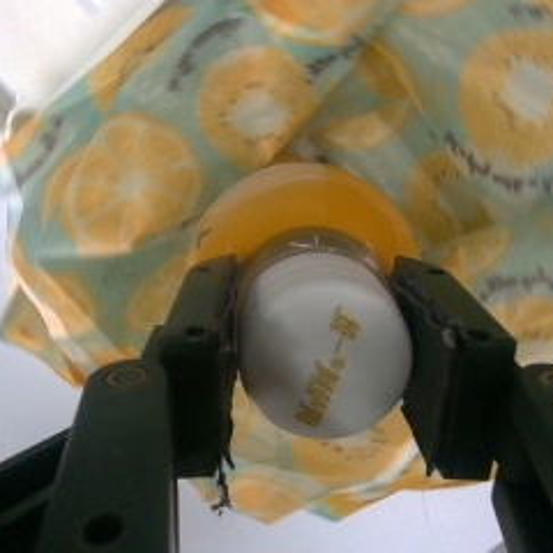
Input: Is the bottle farther from the camera than the white cap, or is it the other way around?
Output: The bottle.
Input: To grasp the white cap, what opening width is needed?
Output: 2.9 cm.
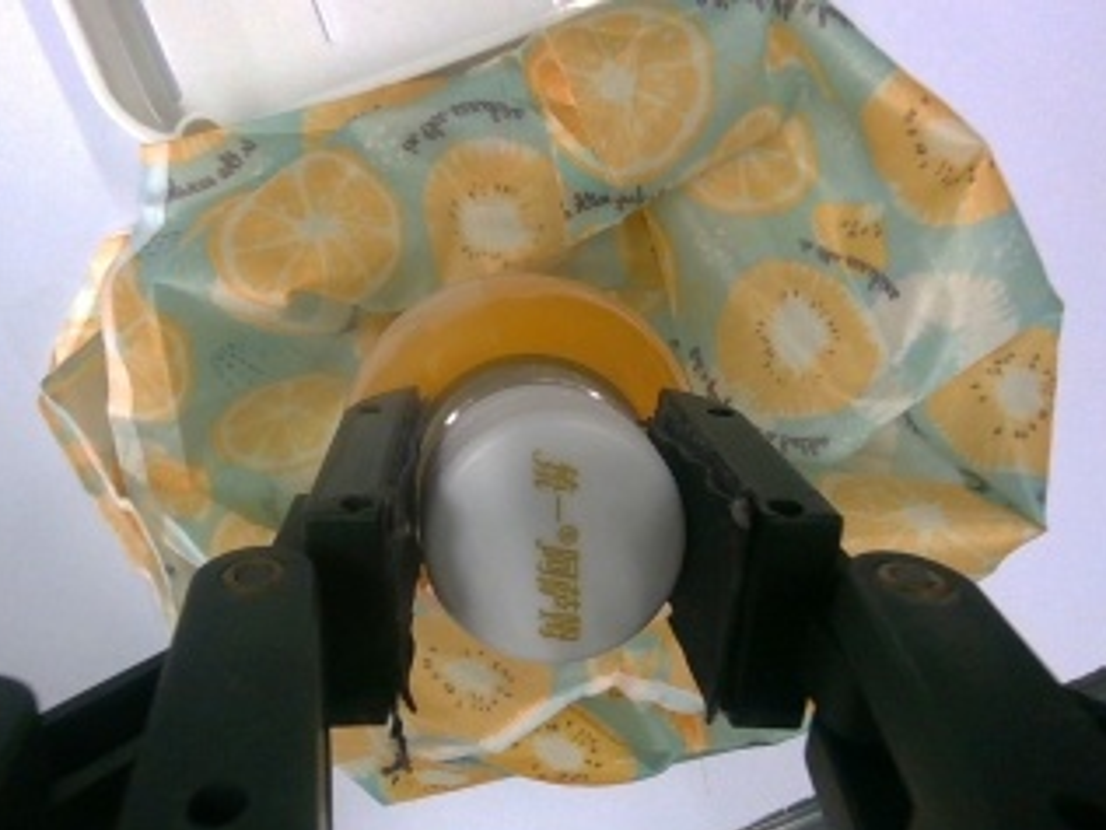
Input: Is the white cap farther from the camera than the white plastic tray, or is it the other way around?
Output: The white plastic tray.
